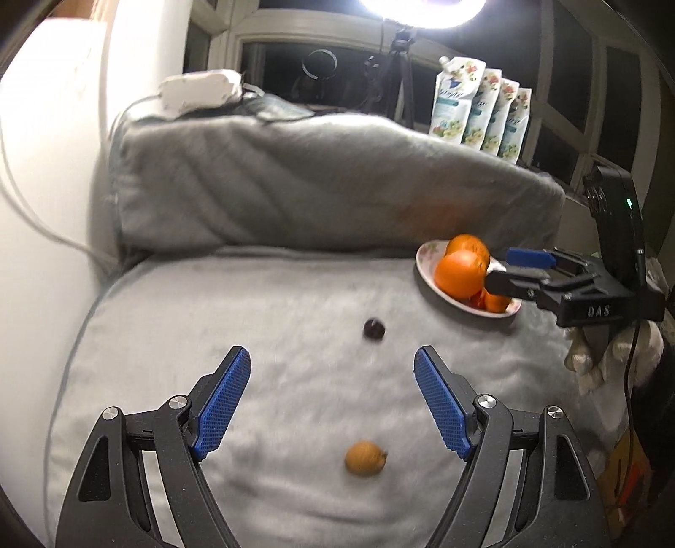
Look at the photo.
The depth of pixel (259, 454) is 6.3 inches.
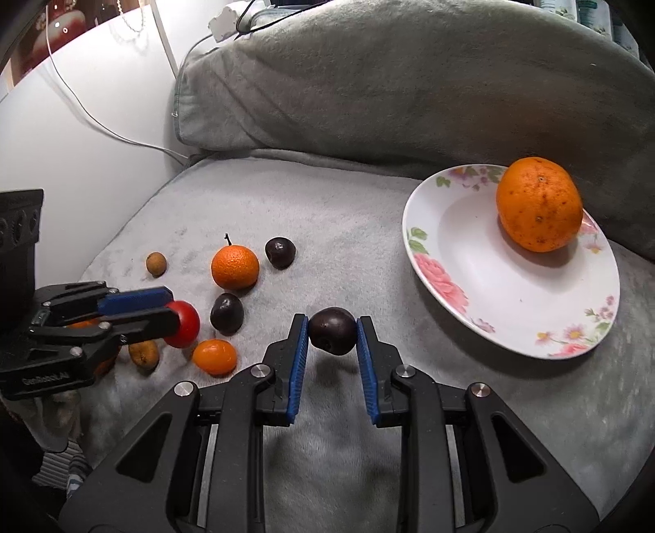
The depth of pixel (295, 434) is 4.4 inches.
